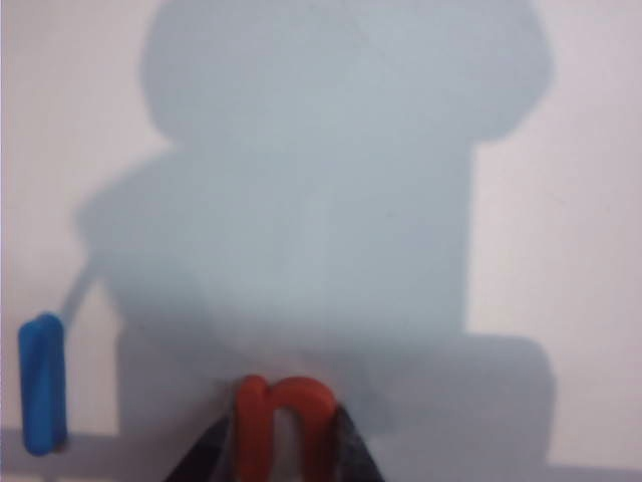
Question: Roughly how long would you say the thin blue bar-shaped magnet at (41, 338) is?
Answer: ~0.030 m

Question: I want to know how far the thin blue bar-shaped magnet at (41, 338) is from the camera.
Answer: ~0.094 m

